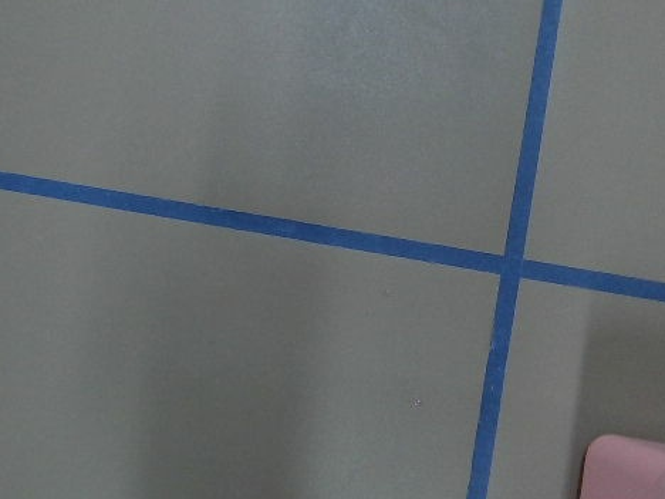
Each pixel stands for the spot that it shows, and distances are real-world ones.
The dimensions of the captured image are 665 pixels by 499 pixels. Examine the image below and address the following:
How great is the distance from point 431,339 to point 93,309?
0.591 ft

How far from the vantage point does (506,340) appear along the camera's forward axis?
34.8cm

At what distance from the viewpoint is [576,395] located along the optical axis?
346 mm

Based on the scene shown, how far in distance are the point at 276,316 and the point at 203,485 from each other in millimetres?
95

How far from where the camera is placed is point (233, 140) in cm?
35.2

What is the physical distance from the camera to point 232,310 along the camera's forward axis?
34.7 centimetres

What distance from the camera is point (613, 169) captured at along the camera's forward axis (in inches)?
13.91

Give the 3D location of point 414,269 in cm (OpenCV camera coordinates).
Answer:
(4.3, 1.0, 34.9)

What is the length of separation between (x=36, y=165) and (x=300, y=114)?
0.484 feet

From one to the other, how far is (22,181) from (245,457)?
7.54 inches

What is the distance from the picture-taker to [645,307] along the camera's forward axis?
13.77 inches

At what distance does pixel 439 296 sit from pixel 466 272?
19mm

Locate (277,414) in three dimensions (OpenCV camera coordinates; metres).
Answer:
(-0.029, 0.086, 0.344)

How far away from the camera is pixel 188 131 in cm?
35.2

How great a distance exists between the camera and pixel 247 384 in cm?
34.4

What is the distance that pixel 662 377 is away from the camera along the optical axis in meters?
0.35

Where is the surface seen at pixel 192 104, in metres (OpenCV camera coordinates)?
(-0.076, -0.079, 0.352)

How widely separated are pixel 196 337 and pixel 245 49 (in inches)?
6.24
